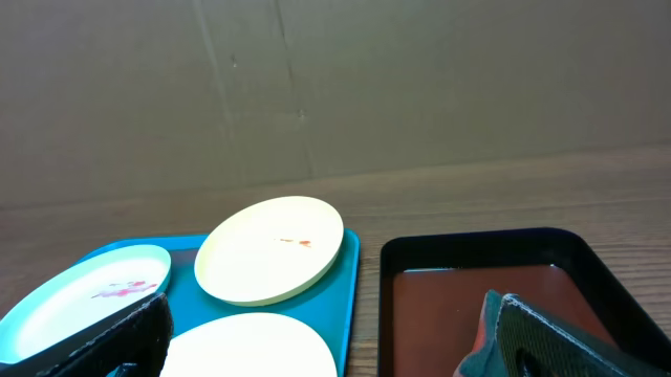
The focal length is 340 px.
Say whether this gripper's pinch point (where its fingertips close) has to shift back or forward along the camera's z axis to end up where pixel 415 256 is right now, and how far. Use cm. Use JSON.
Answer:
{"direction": "forward", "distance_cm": 26.9}

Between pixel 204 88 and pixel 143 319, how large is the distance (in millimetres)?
611

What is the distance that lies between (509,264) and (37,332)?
0.528 m

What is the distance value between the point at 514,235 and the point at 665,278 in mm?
131

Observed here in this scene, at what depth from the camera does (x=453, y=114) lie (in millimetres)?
575

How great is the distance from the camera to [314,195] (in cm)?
59.5

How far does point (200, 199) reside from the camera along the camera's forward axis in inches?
26.13

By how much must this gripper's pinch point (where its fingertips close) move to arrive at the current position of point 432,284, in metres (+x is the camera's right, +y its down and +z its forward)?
(0.102, 0.064, 0.251)

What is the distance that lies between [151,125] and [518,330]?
2.394 feet

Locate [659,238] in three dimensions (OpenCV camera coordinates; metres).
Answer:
(0.345, 0.054, 0.356)

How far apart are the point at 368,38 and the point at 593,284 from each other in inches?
17.53

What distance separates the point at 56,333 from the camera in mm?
378

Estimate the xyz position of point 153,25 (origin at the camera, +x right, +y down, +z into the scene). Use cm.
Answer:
(-31.2, -28.2, 58.8)

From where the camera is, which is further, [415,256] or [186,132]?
[186,132]

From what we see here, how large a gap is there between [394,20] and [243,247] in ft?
1.347

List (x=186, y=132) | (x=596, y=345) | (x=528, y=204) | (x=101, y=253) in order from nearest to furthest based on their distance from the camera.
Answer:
(x=596, y=345)
(x=528, y=204)
(x=101, y=253)
(x=186, y=132)

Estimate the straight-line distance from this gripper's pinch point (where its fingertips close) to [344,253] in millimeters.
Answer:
324

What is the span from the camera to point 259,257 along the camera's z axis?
427mm

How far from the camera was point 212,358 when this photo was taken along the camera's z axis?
0.301 meters

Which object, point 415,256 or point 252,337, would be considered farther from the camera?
point 415,256

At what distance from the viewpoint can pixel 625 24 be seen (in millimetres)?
486

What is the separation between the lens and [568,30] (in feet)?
1.638

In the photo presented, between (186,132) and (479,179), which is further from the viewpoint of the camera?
(186,132)

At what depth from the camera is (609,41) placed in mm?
496

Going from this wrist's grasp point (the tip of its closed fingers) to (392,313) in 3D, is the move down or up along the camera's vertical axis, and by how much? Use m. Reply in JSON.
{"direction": "down", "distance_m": 0.084}

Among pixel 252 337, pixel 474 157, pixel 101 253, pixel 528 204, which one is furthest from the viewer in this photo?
pixel 474 157

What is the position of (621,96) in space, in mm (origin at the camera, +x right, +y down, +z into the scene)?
(450, -141, 524)
